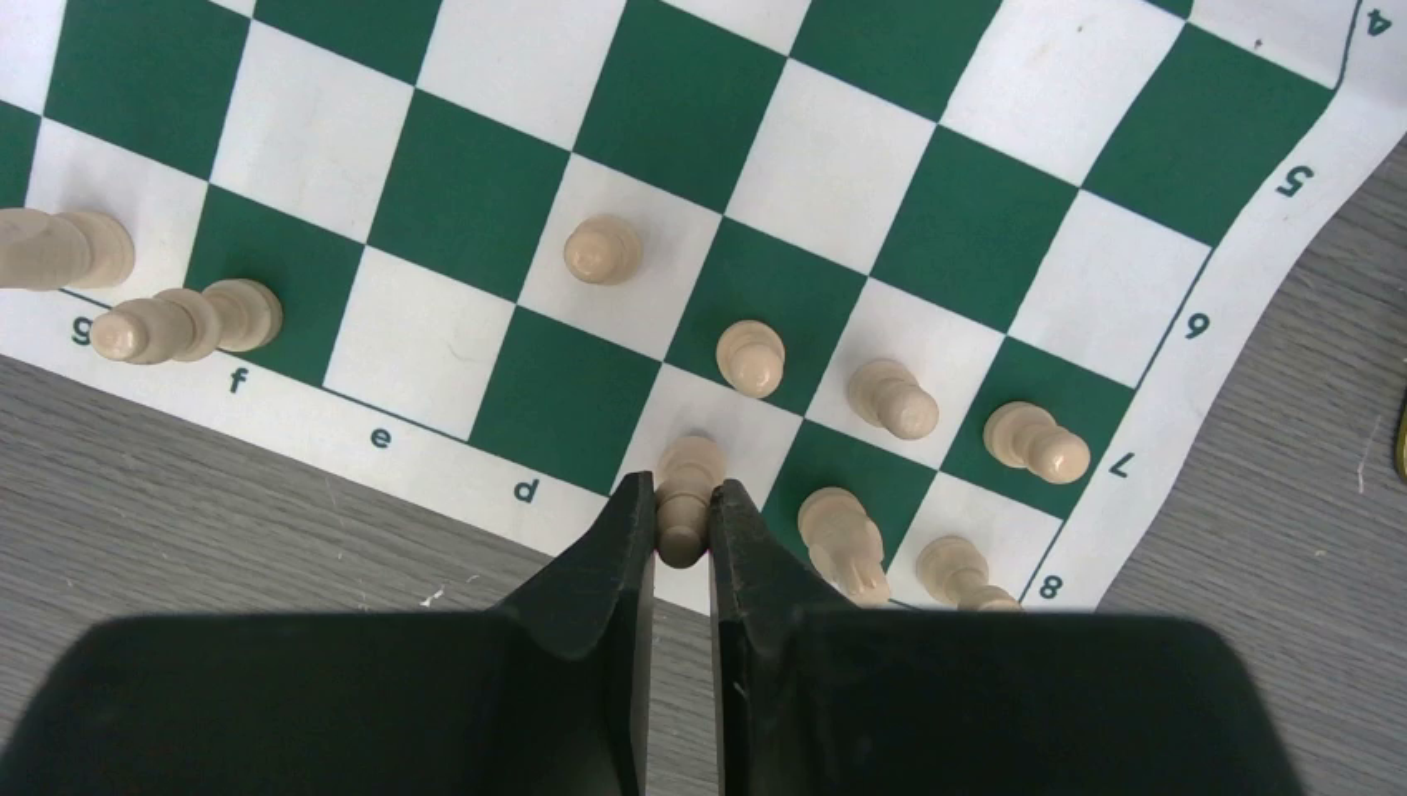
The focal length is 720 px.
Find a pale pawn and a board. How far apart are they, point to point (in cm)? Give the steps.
Pale pawn: at (65, 249), depth ≈ 14.7 cm
Board: at (1009, 191), depth ≈ 16.5 cm
Difference in the image plane ≈ 20.4 cm
Depth difference = 16.5 − 14.7 = 1.8 cm
Total distance = √(difference in the image plane² + depth difference²) = √(20.4² + 1.8²) = 20.5 cm
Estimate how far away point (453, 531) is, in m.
0.183
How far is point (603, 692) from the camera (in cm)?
6.3
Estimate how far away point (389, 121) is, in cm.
15.9
